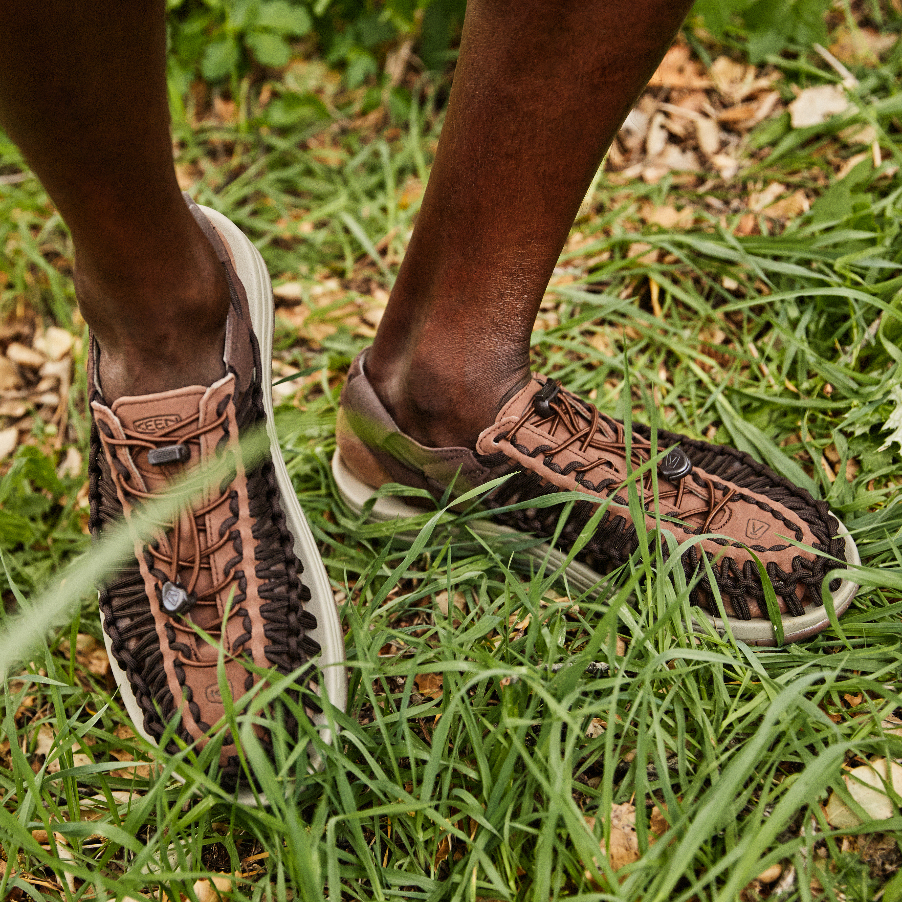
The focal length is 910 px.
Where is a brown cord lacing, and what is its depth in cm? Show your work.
Position in the image: (175, 523)
Endpoints: (157, 433), (227, 657)
Size in the image = sqrt((227 - 157)**2 + (657 - 433)**2) = 235 px
True size ~ 10.2 cm
Distance from the camera = focal length * true size / size in the image = 910 * 10.2 / 235 = 39.5 cm
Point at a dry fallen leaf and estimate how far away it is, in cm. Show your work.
Position in the image: (817, 105)
Endpoints: (789, 117), (845, 93)
Size in the image = sqrt((845 - 789)**2 + (117 - 93)**2) = 61 px
True size ~ 4.2 cm
Distance from the camera = focal length * true size / size in the image = 910 * 4.2 / 61 = 62.7 cm
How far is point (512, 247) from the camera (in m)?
0.40
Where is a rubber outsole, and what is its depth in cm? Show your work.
Position in the image: (289, 504)
Endpoints: (230, 220), (262, 797)
Size in the image = sqrt((262 - 230)**2 + (797 - 220)**2) = 578 px
True size ~ 27.1 cm
Distance from the camera = focal length * true size / size in the image = 910 * 27.1 / 578 = 42.7 cm
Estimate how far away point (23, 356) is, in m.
0.62
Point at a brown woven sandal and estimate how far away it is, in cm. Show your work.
Position in the image: (210, 537)
Endpoints: (201, 207), (224, 785)
Size in the image = sqrt((224 - 201)**2 + (785 - 207)**2) = 578 px
True size ~ 25.2 cm
Distance from the camera = focal length * true size / size in the image = 910 * 25.2 / 578 = 39.7 cm
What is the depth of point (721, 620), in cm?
40.9
